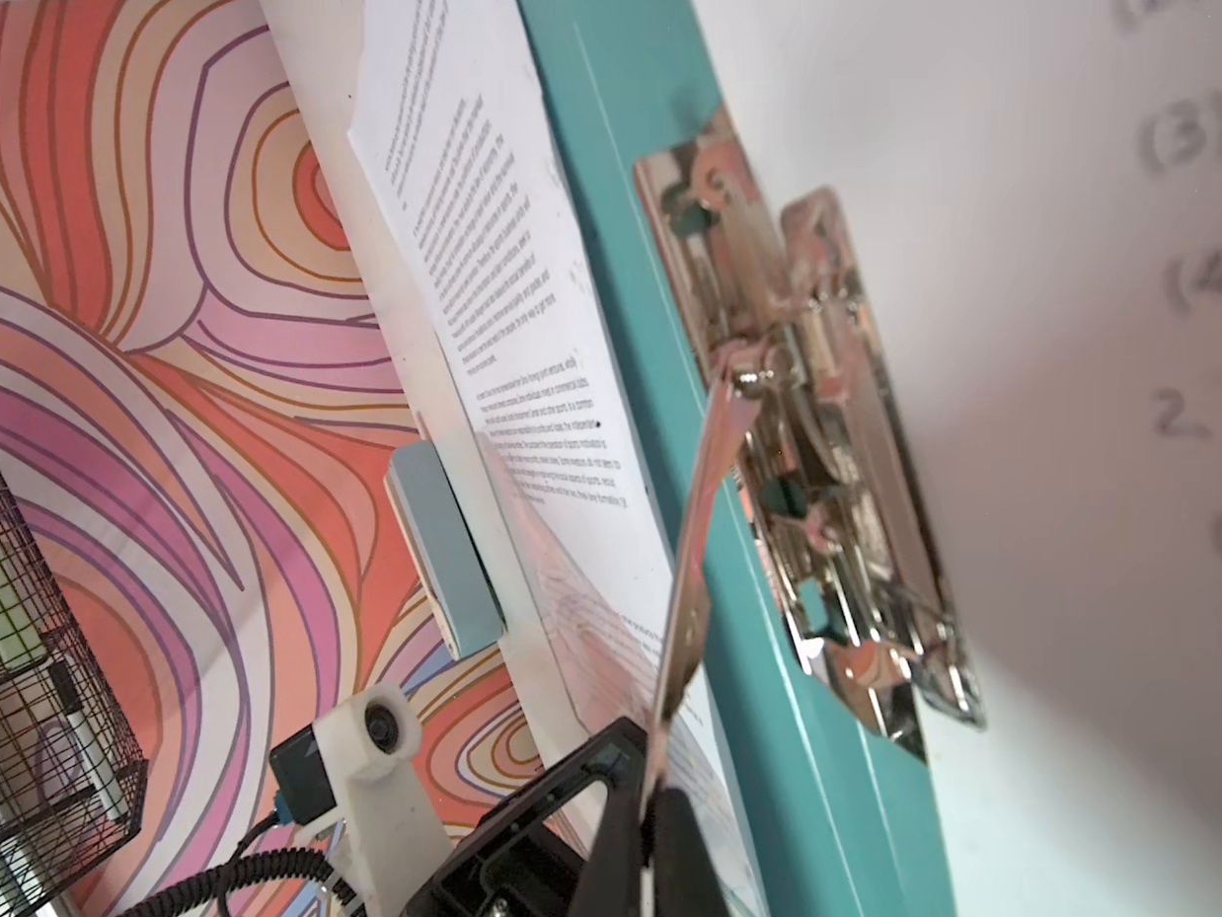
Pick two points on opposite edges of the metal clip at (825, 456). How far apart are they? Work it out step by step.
True span: about 9.0 cm
Endpoints: (712, 120), (921, 741)
Span in the image = sqrt((921 - 712)^2 + (741 - 120)^2) = 655 px
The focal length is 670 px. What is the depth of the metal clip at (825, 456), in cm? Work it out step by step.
Distance = focal length * true span / span in the image = 670 * 9.0 / 655 = 9.2 cm
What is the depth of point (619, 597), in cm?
22.0
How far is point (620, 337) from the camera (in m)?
0.15
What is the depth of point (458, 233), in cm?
23.7
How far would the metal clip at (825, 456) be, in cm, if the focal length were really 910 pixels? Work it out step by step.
Distance = focal length * true span / span in the image = 910 * 9.0 / 655 = 12.5 cm
